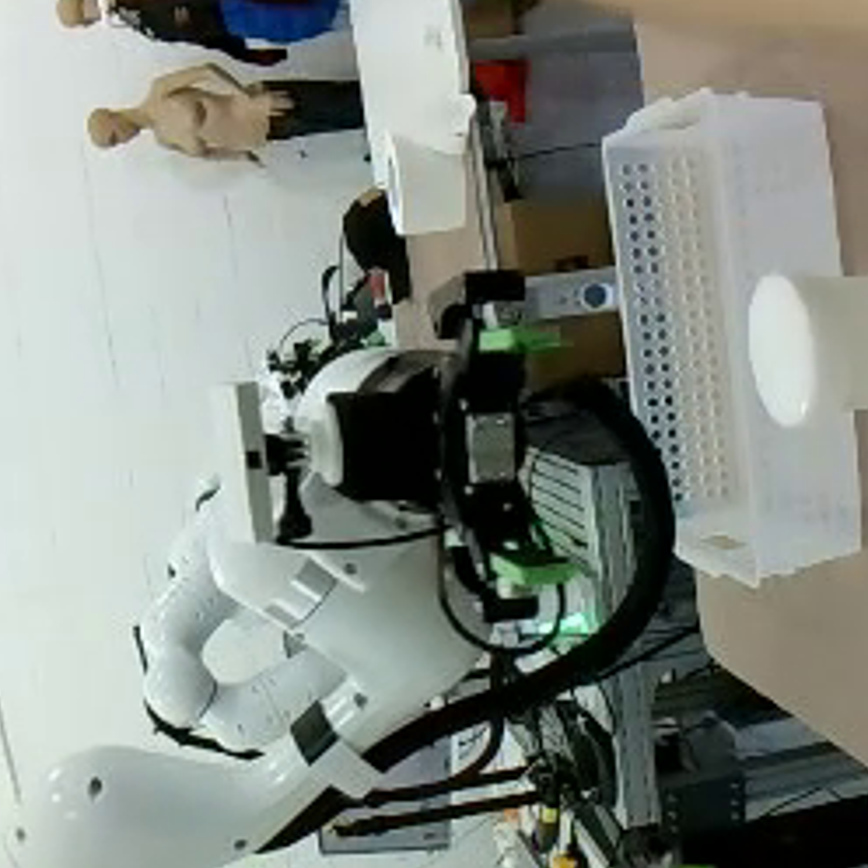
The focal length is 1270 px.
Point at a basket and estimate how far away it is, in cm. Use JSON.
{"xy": [687, 271], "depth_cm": 85.5}
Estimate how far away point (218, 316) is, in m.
4.69
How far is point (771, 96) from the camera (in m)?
0.73
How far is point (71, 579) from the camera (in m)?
4.76
